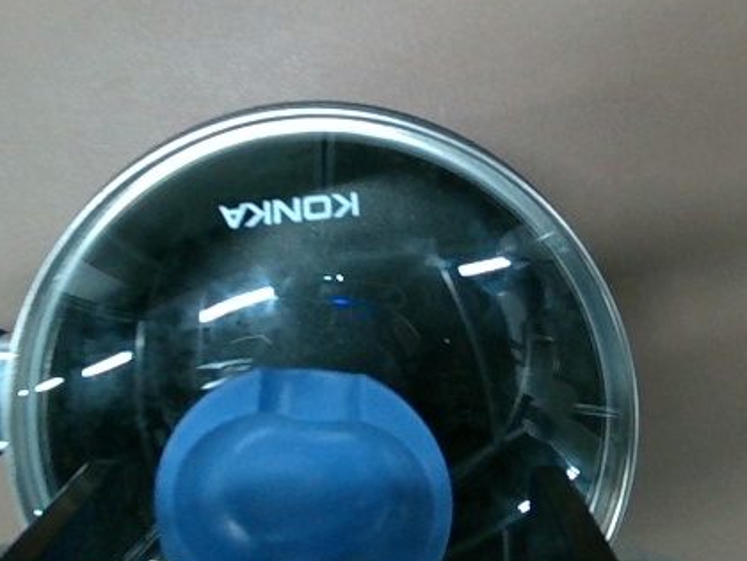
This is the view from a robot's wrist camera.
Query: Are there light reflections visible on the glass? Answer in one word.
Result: Yes
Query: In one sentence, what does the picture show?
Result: It shows a close-up from above of a round glass lid with a metal rim and a blue knob, on a brownish surface.
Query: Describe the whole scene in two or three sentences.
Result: A round glass lid with a shiny metal rim and a blue knob sits on a plain brownish surface. The word KONKA appears upside down in white on the dark glass, which also shows bright reflections of lights. Dark parts, likely the gripper's fingers, poke in near the bottom of the view.
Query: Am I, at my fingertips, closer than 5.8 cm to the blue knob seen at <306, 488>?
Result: Yes.
